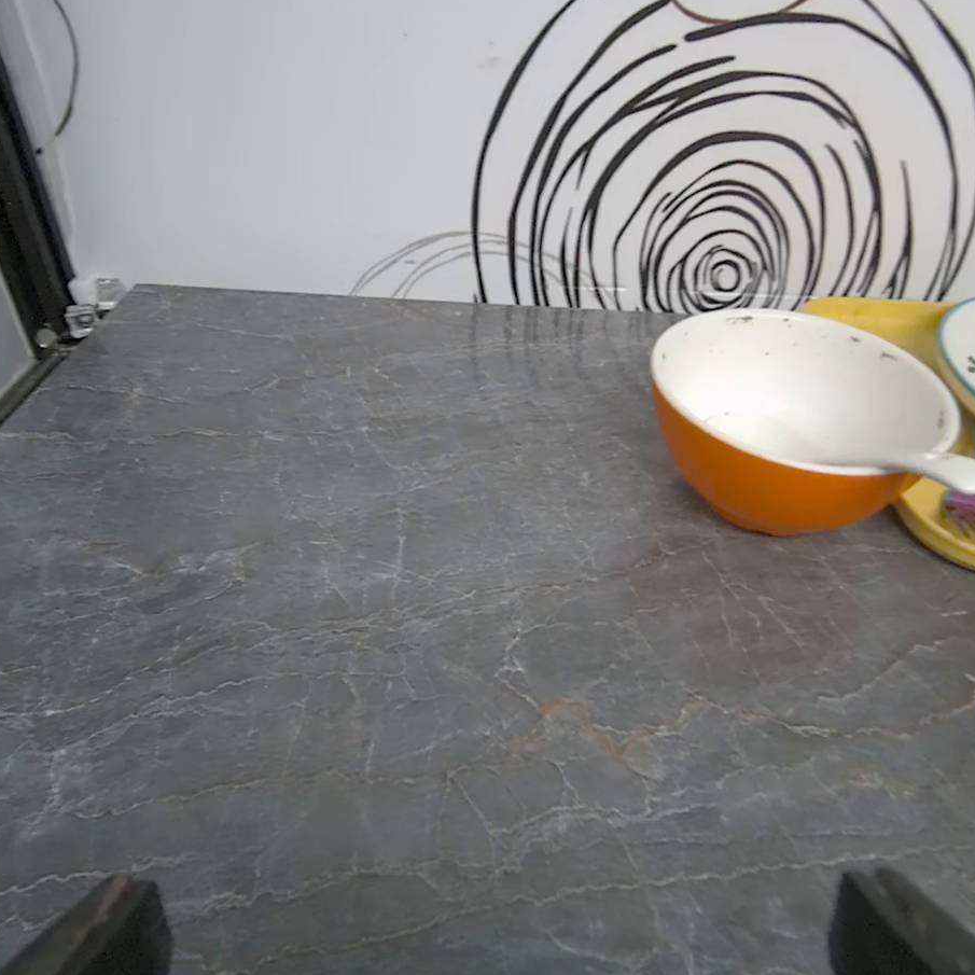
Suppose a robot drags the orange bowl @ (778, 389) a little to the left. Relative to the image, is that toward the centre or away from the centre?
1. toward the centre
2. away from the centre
1
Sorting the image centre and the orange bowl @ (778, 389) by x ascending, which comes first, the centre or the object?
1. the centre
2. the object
1
